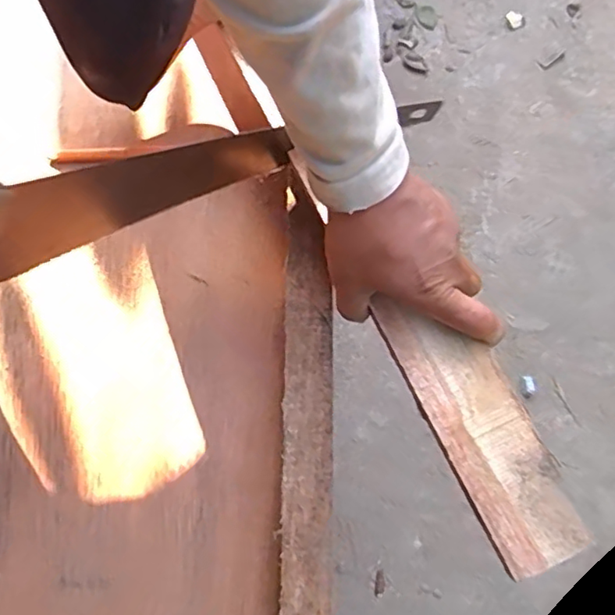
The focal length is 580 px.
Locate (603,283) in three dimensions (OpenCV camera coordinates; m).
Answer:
(0.536, -0.043, 1.051)

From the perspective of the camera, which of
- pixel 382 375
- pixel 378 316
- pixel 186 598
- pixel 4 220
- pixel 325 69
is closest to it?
pixel 325 69

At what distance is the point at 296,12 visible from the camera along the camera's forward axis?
27.7 centimetres

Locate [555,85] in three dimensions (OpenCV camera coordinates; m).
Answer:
(0.488, -0.437, 1.145)

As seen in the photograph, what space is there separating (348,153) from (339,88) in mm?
35

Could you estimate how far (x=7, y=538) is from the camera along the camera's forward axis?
45.7 cm

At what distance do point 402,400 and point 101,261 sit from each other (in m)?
0.619

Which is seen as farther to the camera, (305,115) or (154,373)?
(154,373)

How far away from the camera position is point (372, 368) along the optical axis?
39.65 inches

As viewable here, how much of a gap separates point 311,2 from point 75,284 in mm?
341

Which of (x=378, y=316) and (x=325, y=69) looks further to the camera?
(x=378, y=316)

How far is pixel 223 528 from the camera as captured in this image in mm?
466

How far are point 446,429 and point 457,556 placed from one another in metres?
0.656

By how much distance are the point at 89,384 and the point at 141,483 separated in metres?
0.095

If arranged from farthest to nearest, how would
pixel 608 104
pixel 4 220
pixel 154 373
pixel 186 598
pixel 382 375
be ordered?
pixel 608 104 → pixel 382 375 → pixel 154 373 → pixel 186 598 → pixel 4 220

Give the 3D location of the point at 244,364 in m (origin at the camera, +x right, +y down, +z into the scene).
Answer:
(-0.054, 0.049, 0.498)

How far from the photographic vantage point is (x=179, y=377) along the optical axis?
49.7cm

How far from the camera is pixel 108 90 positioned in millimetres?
501

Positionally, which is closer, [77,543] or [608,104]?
[77,543]

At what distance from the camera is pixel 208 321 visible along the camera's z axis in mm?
509

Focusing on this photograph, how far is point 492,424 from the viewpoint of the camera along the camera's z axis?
0.381 metres

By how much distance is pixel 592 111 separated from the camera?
1.128 meters

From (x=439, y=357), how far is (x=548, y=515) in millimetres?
119
